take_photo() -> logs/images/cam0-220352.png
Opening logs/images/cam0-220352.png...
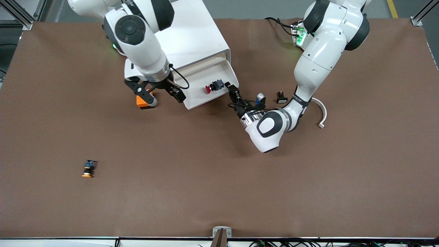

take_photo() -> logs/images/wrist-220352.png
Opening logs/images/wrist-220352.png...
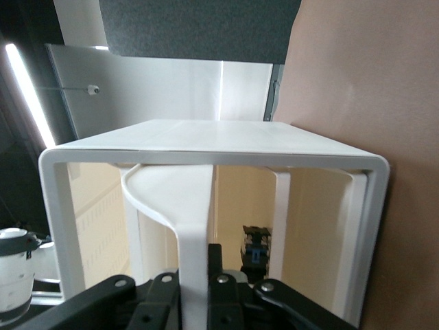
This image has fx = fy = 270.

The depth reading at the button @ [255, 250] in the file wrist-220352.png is 11.8 in.
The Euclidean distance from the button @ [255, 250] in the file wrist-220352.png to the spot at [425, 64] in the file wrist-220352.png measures 9.0 in.
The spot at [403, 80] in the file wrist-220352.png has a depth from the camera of 8.7 in.
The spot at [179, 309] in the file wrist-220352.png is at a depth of 3.9 in.
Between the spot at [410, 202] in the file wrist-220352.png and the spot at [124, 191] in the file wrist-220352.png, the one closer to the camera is the spot at [124, 191] in the file wrist-220352.png.
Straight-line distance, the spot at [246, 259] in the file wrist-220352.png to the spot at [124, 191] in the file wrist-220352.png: 7.1 in.
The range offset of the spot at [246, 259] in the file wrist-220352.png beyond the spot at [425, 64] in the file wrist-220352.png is 4.0 in.
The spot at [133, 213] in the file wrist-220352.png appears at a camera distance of 9.3 in.
